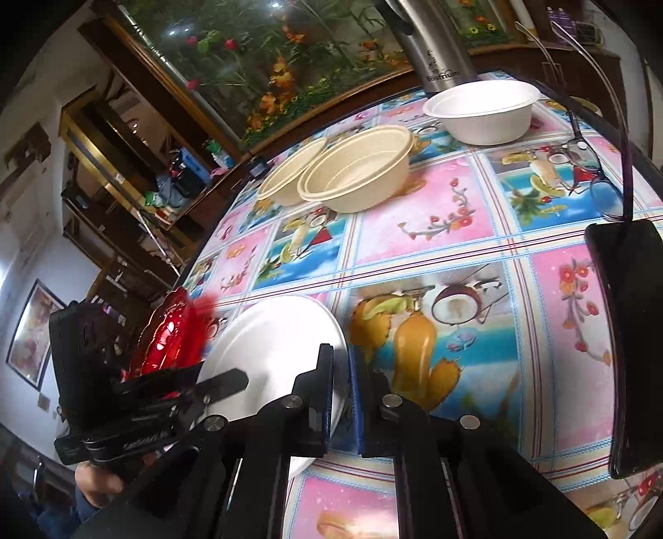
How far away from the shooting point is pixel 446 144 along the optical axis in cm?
26.7

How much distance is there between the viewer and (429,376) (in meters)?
0.137

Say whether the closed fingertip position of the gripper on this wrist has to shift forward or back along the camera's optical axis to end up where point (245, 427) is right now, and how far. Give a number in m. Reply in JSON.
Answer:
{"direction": "back", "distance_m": 0.060}

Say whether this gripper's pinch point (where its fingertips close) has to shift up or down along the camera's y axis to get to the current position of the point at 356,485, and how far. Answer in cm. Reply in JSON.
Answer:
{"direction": "down", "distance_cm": 8.0}

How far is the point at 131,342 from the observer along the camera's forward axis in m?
2.330

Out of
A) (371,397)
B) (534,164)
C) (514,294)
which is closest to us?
(371,397)

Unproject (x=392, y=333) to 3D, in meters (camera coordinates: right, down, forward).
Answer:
(0.036, 0.033, 0.168)

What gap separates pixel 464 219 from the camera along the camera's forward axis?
0.188 metres

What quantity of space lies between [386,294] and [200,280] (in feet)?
1.279

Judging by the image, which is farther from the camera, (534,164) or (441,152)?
(441,152)

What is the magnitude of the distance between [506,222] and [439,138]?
0.192m

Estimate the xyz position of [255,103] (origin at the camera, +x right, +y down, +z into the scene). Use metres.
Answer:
(-0.485, -1.062, 1.156)

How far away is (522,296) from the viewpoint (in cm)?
12.9

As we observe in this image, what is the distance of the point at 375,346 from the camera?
16.9cm

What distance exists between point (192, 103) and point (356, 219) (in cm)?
161.5

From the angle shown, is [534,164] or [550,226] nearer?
[550,226]

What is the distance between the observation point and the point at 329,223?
293 mm

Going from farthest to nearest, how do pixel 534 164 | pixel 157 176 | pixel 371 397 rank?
pixel 157 176 > pixel 534 164 > pixel 371 397

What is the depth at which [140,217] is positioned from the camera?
5.938 feet

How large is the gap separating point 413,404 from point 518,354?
0.275 feet

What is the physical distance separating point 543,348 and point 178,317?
0.451 m

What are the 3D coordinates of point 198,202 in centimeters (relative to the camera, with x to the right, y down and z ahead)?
(-98.0, -58.5, 153.0)

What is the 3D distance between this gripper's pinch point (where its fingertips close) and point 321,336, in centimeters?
2.7

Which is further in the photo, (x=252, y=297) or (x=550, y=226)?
(x=252, y=297)

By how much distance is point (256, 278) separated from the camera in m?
0.312

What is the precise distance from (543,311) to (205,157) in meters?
1.884

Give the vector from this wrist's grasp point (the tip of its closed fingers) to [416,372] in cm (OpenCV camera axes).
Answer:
(4.6, 1.6, 1.3)
